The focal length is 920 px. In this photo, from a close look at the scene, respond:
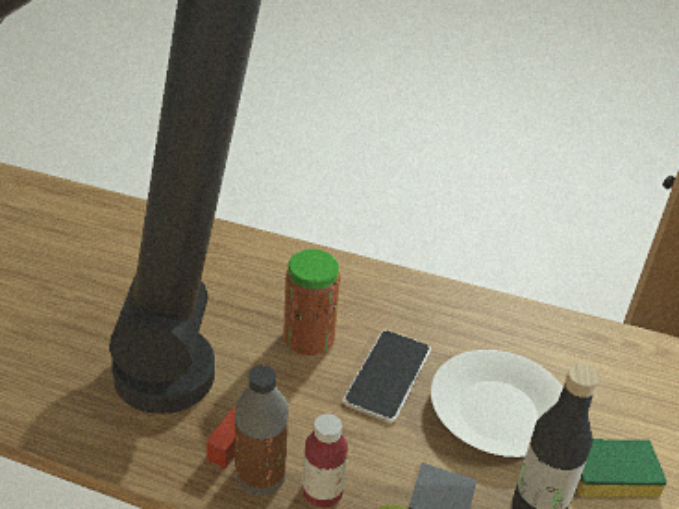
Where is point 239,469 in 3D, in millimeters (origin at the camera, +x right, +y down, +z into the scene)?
(-117, 251, 1073)

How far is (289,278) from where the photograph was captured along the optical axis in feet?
3.934

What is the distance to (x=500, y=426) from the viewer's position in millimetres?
1191

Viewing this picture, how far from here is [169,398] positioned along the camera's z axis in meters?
1.146

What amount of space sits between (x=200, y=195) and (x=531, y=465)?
0.465 meters

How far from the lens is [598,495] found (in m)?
1.123

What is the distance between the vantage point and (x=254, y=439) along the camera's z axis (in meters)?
1.020

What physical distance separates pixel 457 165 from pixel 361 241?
1.635ft

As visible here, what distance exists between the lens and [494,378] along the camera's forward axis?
1.251 metres

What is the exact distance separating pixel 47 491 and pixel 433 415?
3.403 ft

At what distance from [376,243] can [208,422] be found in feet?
4.786

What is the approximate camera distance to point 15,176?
1.531 metres

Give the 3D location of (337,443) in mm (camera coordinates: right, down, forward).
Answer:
(-3, 209, 1027)

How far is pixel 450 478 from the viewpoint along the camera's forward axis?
112.6 centimetres

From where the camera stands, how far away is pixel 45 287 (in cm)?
132.7

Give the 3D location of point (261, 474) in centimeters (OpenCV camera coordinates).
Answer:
(-9.0, 25.4, 106.0)
